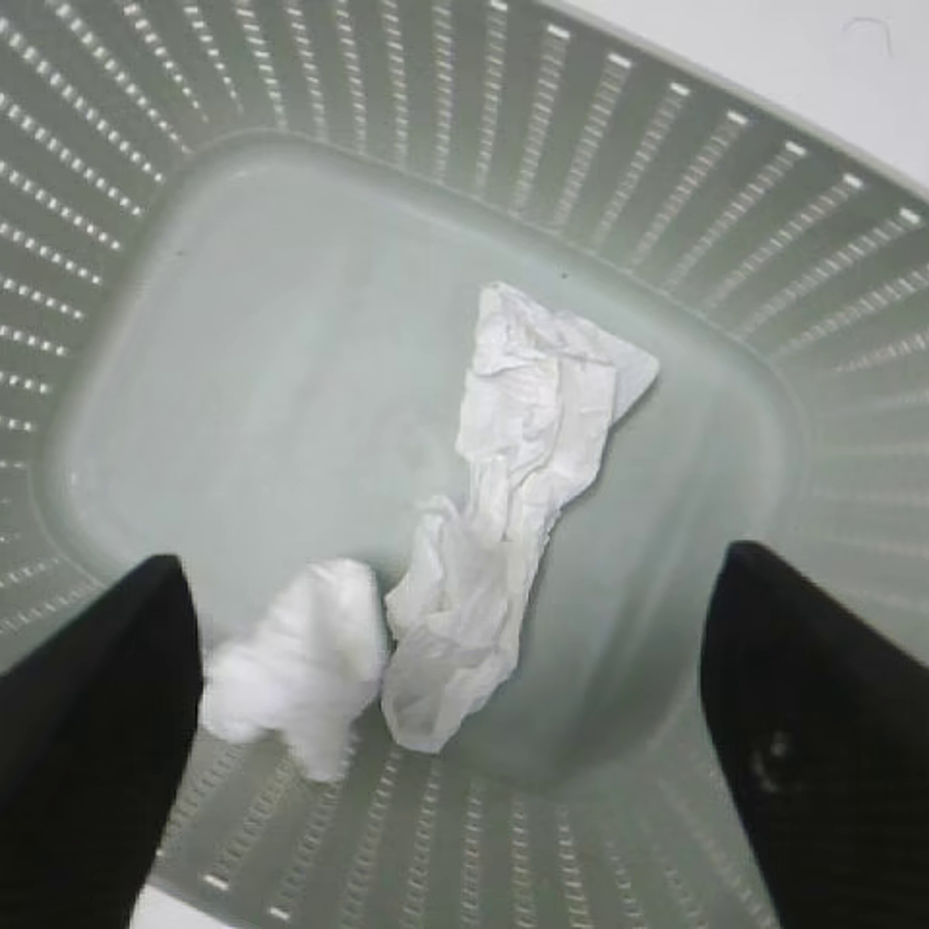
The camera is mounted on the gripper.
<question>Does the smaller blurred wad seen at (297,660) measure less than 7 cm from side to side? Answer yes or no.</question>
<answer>yes</answer>
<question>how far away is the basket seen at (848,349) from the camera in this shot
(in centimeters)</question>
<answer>21.3</answer>
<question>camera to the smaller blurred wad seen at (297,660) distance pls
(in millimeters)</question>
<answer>225</answer>
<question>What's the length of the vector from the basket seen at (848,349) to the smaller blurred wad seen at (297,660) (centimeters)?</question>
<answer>14.5</answer>
